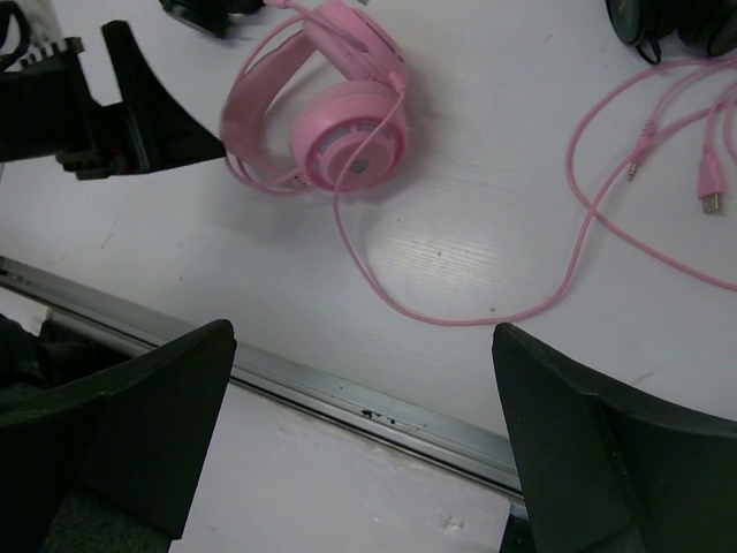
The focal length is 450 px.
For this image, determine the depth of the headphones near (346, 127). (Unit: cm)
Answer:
around 36 cm
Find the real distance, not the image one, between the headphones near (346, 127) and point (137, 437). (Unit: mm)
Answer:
around 304 mm
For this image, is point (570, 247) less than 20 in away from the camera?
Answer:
yes
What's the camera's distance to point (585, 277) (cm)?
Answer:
around 36 cm
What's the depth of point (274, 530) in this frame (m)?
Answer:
around 0.44 m
